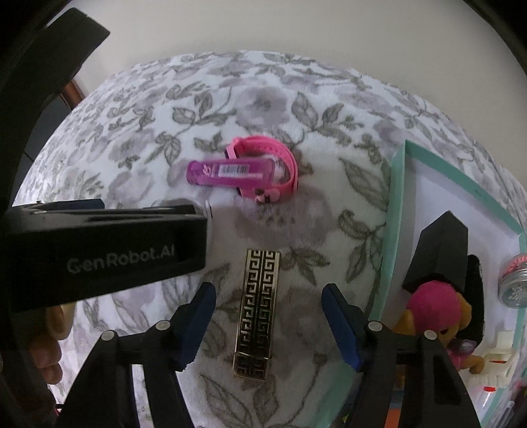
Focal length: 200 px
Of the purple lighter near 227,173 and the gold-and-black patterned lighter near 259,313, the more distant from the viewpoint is the purple lighter.
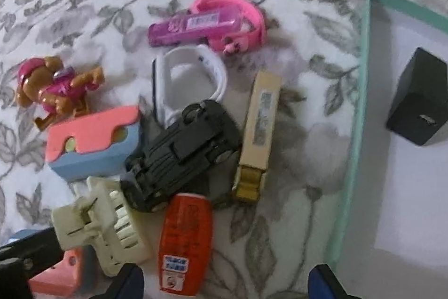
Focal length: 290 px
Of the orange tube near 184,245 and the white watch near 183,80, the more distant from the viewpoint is the white watch.
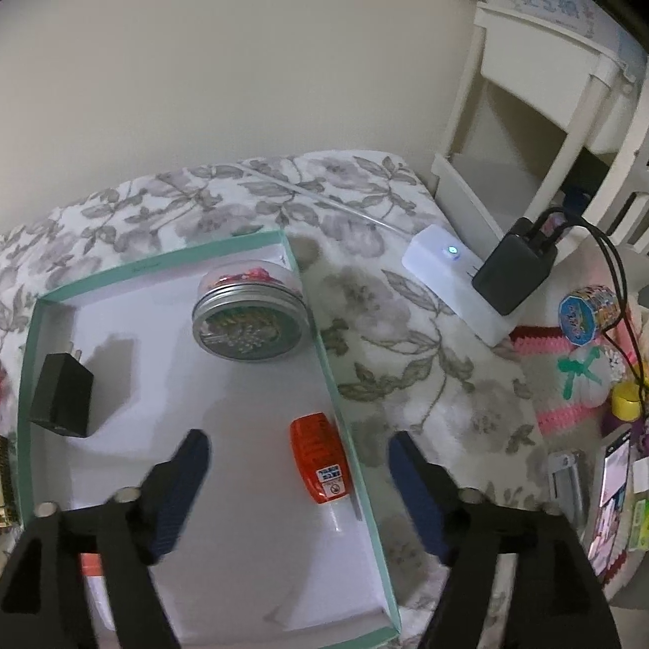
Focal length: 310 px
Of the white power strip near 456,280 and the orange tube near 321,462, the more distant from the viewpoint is the white power strip.
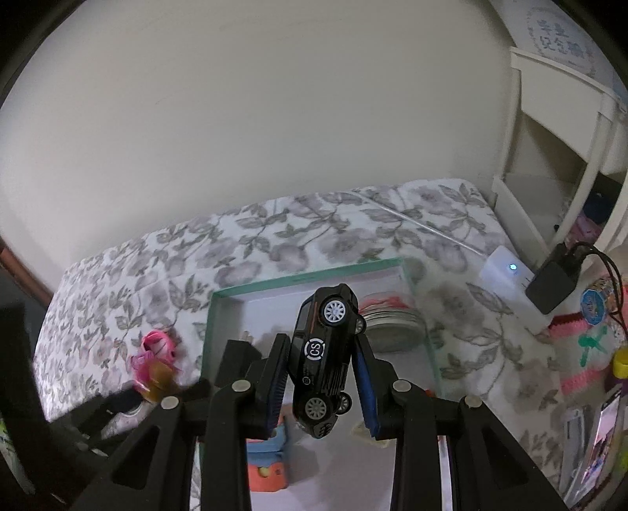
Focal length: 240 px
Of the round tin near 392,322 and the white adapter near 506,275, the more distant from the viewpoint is the white adapter.
